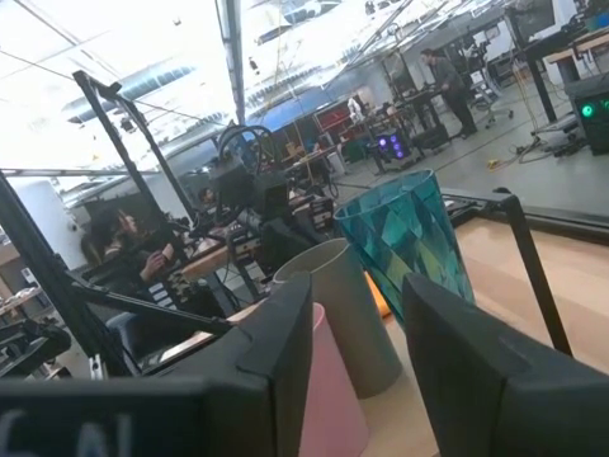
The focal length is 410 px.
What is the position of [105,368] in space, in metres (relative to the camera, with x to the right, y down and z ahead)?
(-0.351, 0.248, 0.747)

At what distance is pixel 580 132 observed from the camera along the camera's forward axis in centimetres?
325.0

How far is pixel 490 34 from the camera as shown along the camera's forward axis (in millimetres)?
4387

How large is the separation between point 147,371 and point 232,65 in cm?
440.7

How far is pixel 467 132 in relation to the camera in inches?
186.13

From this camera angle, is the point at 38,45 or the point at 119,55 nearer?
the point at 38,45

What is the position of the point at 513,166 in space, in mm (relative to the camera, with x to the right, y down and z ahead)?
(1979, -584, 3822)

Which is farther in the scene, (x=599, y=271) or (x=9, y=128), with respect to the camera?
(x=9, y=128)

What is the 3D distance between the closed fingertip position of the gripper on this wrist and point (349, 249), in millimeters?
240

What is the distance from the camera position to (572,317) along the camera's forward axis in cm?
39.4

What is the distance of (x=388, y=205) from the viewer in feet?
0.985

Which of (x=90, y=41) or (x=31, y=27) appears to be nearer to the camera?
(x=31, y=27)

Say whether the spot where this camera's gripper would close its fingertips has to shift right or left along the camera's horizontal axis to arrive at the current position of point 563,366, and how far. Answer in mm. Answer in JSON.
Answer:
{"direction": "right", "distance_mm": 24}

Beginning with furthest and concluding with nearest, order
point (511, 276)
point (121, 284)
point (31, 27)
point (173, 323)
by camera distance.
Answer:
point (31, 27) → point (121, 284) → point (173, 323) → point (511, 276)

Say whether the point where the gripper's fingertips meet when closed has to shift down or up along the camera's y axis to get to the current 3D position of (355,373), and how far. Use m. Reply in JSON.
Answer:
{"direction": "down", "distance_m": 0.109}

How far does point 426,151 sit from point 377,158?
22.97 inches

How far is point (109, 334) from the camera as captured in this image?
757 millimetres

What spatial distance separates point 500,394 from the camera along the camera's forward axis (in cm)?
6.0

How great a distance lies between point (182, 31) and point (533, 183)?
378.2cm

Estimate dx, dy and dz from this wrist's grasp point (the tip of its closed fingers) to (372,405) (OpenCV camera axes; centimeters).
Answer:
(4.3, 13.5, 24.7)

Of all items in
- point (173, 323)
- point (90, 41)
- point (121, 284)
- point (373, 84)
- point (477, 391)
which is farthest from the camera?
point (373, 84)

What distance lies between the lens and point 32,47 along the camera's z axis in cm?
373.6

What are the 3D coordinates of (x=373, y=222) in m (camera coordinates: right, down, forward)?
(0.052, -0.004, 0.309)

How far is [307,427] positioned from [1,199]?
0.628 m

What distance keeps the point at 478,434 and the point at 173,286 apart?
2.241m

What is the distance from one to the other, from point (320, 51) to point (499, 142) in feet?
7.246

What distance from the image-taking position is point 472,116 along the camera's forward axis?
4650 millimetres
